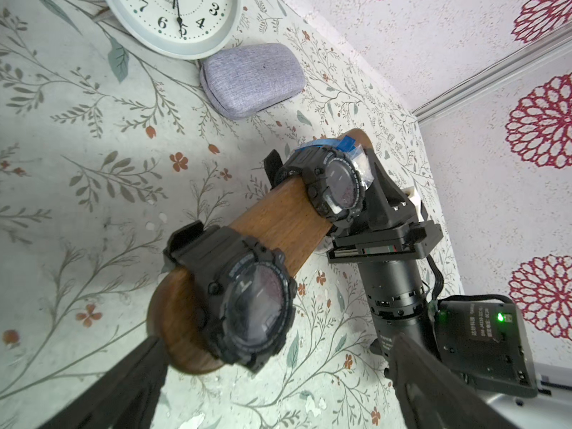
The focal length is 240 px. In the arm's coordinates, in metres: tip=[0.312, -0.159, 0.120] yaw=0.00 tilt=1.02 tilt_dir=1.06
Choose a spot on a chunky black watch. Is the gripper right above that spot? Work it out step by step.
Chunky black watch: at (250, 297)
Spot straight below the gripper: (266, 345)
Error right in the image ≈ -0.009 m
Error up in the image ≈ 0.018 m
Image right, in the arm's axes = (cos(yaw), sin(yaw)) = (cos(0.00), sin(0.00)) = (1.000, 0.000)
Image up, in the arm's axes = (-sin(yaw), cos(yaw)) = (0.000, 1.000)
Move = error right × image right + error up × image up = -0.009 × (1.000, 0.000) + 0.018 × (0.000, 1.000) = (-0.009, 0.018) m
Target = tip + move = (0.312, -0.159) + (-0.009, 0.018) = (0.303, -0.141) m
Distance to move = √((-0.009)² + 0.018²) = 0.02012 m
Lined up (within 0.02 m)? 0.02012 ≥ 0.02, so no
